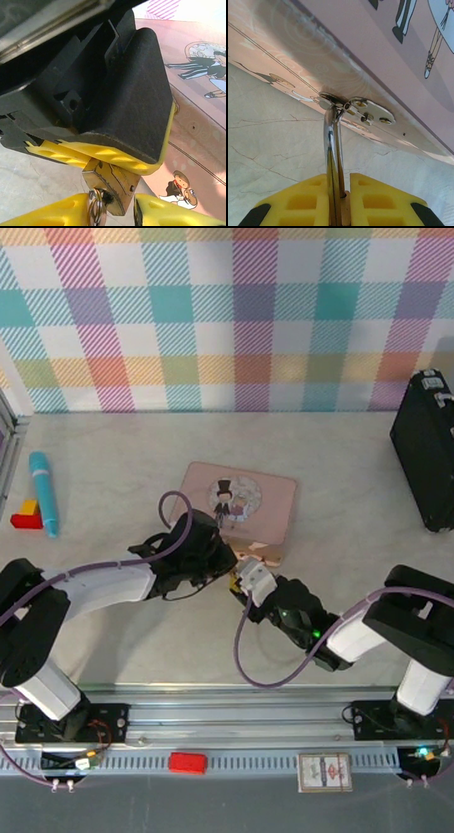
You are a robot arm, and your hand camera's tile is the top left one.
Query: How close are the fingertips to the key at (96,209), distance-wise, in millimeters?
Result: 7 mm
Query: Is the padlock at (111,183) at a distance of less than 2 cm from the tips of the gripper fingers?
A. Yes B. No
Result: A
